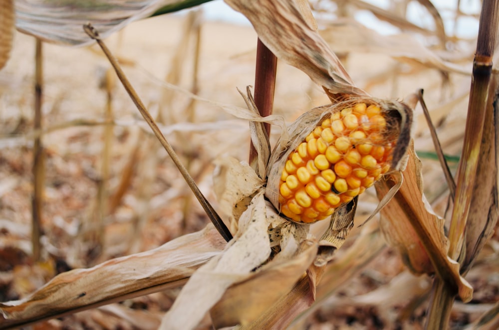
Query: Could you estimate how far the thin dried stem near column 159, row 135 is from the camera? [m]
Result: About 0.303 m from the camera.
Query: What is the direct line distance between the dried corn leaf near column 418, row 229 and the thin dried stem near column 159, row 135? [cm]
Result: Straight line: 17.7 cm.
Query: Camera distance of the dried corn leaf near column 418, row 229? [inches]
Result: Approximately 13.4 in.
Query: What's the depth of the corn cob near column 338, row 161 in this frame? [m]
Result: Looks like 0.272 m.
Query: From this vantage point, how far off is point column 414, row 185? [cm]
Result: 30.7 cm or so.
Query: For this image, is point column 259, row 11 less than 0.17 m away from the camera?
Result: No
